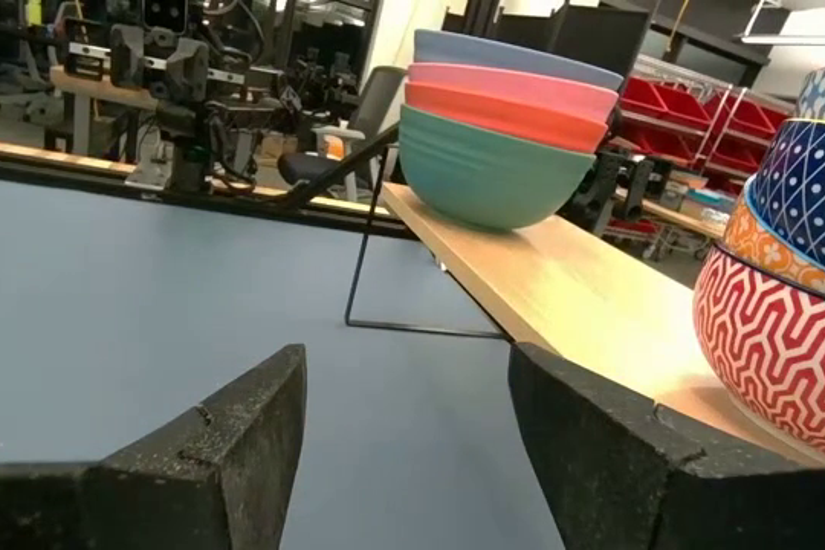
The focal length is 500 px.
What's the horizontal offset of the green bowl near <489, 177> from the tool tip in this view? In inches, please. right by 2.7 in
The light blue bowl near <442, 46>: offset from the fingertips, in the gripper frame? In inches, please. right by 1.6 in, up by 3.5 in, forward by 10.0 in
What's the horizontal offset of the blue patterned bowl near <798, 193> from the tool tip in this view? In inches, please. right by 4.9 in
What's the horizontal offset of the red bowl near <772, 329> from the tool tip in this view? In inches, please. right by 4.8 in
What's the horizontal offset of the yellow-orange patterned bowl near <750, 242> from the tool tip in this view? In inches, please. right by 4.9 in
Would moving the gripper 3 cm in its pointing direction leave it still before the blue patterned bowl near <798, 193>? yes
